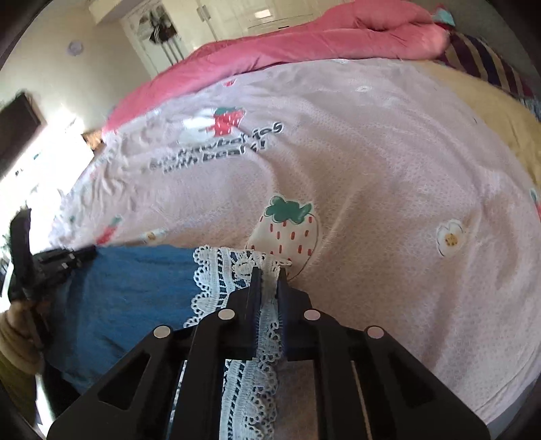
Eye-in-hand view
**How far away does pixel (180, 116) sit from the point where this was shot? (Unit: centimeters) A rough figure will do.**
43 centimeters

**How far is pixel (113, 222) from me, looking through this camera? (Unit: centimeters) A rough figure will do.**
28 centimeters

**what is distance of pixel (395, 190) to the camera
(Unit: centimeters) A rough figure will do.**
14 centimeters

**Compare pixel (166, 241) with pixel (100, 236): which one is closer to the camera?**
pixel (166, 241)

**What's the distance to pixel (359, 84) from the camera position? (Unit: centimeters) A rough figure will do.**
26 centimeters

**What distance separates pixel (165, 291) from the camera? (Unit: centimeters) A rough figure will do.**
13 centimeters

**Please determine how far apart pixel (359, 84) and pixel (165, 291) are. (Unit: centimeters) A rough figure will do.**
39 centimeters

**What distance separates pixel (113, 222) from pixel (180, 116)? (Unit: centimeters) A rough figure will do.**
30 centimeters

